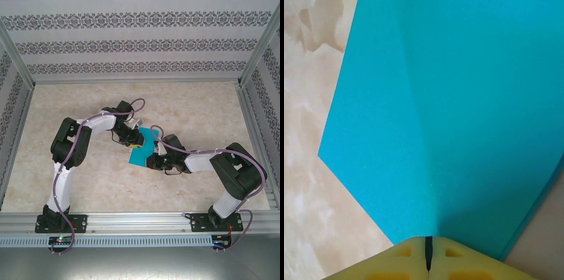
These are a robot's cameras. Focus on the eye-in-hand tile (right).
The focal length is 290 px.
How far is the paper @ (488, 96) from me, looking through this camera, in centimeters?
Looks like 7.9 centimeters.
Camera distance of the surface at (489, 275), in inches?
I'd estimate 2.7 inches.
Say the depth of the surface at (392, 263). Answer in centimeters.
Close to 7.3 centimeters.
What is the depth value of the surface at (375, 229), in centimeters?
Depth: 11.8 centimeters.
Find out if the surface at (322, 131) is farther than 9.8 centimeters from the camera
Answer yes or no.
Yes
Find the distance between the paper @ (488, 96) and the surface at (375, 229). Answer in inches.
roughly 2.8 inches
